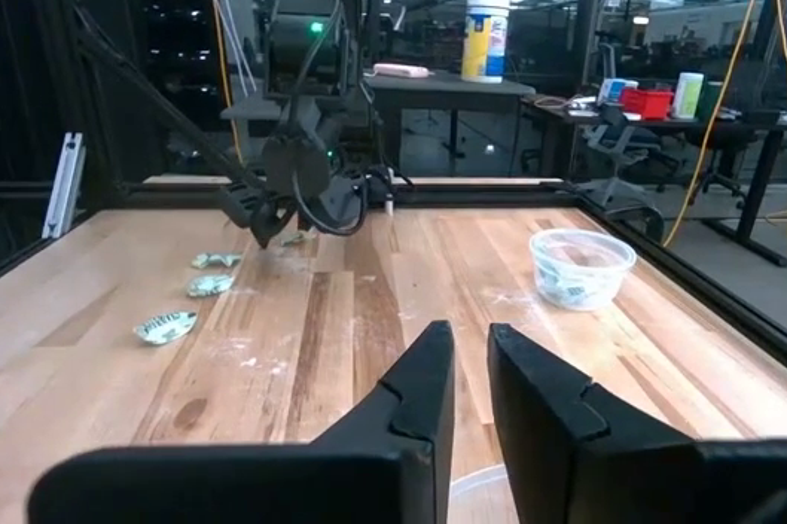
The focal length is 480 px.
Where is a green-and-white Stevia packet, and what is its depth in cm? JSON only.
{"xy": [165, 328], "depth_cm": 41.6}
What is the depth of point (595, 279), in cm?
46.8
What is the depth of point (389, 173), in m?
0.761
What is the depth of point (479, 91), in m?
1.245
